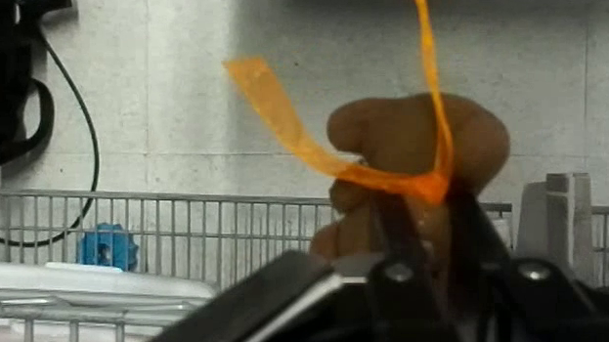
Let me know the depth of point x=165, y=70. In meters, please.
Approximately 1.055m.

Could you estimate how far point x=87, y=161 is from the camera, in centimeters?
107.5cm, roughly.

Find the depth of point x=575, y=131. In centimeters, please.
Somewhere near 98.0cm.

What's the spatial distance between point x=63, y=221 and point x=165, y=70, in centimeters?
~26.9cm

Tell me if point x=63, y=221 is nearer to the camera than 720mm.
Nope.

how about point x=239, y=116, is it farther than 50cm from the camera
Yep.

